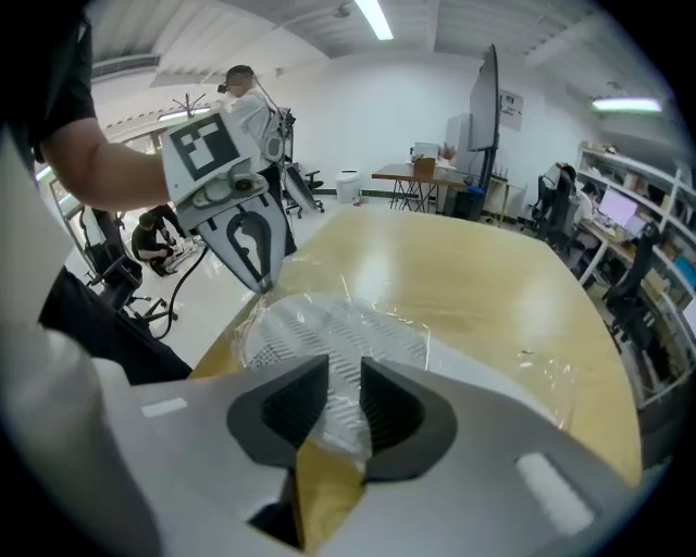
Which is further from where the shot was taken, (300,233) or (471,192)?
(300,233)

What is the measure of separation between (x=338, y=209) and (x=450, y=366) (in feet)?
8.794

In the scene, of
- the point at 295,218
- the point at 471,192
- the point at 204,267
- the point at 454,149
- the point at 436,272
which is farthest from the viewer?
the point at 295,218

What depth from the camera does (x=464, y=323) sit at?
0.150 m

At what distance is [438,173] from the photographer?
112.3 cm

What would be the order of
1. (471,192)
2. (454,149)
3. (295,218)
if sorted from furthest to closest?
(295,218), (454,149), (471,192)

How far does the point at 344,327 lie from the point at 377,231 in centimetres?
23.5

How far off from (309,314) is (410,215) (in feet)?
1.142

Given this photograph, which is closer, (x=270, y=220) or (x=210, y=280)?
(x=270, y=220)

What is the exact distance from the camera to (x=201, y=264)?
1.713 meters

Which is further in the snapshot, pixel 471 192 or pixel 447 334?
pixel 471 192

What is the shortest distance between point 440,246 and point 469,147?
233.4 centimetres

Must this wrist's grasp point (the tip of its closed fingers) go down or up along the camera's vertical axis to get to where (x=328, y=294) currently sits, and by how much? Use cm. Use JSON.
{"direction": "up", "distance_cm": 2.9}

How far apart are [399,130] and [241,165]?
3.116 m

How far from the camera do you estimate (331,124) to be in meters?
2.300

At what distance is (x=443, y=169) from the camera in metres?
1.496

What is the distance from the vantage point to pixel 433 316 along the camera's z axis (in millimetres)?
162

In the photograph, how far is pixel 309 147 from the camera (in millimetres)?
2640

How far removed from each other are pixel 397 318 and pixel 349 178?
2.814m

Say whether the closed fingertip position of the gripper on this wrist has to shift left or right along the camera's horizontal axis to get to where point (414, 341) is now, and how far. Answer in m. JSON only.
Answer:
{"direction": "right", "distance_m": 0.072}

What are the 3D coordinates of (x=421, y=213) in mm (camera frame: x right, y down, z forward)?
(192, -156, 383)

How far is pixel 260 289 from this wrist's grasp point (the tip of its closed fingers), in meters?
0.120

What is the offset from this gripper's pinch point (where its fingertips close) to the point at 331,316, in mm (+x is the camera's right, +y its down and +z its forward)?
(-7, -16, 37)

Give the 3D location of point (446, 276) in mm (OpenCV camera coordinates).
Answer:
(138, 3, 207)

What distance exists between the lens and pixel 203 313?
1164 mm

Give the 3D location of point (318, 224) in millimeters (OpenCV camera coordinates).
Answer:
(-385, -688, 2177)

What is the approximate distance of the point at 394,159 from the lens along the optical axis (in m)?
2.402
